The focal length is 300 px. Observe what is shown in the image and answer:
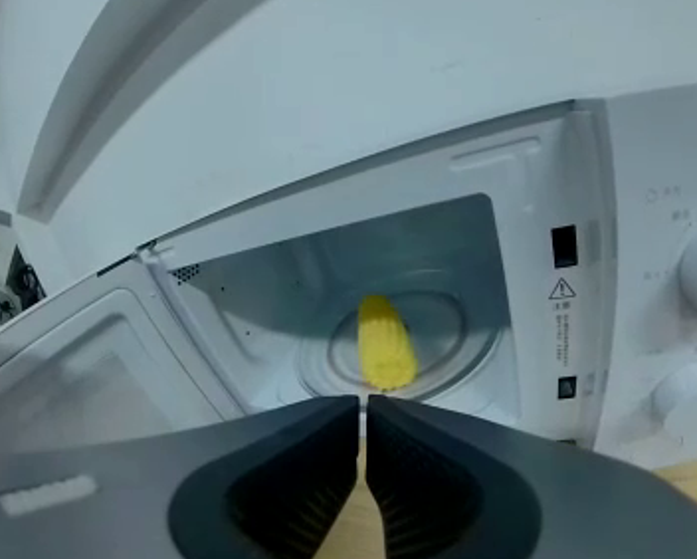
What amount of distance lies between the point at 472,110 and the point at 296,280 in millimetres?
383

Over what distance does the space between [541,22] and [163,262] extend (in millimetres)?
569

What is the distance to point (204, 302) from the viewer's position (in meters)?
0.301

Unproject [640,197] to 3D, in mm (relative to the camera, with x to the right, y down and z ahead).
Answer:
(105, -28, 78)

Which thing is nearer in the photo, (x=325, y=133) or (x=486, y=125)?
(x=486, y=125)

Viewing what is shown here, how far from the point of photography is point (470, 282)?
38.4cm

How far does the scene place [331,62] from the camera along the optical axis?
0.442 metres

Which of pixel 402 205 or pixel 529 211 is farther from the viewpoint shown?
pixel 402 205

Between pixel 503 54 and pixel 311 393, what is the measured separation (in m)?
0.524

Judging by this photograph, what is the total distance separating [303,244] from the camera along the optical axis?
1.555ft

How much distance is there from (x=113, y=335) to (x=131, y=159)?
0.832 metres

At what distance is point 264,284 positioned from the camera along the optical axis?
1.336ft

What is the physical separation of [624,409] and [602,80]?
0.452 metres

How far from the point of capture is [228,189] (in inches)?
26.41

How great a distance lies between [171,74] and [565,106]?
0.830m

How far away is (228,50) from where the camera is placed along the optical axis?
1.640ft

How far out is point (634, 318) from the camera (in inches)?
3.86

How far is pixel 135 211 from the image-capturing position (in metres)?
0.887

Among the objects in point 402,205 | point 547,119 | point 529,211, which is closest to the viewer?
point 547,119

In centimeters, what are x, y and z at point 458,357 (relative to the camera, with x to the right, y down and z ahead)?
(11.0, 8.0, 28.8)

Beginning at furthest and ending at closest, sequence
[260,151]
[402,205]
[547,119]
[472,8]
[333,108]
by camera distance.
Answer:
[260,151] > [333,108] > [472,8] > [402,205] > [547,119]

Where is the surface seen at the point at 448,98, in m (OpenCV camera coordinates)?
(0.154, -0.281, 0.402)
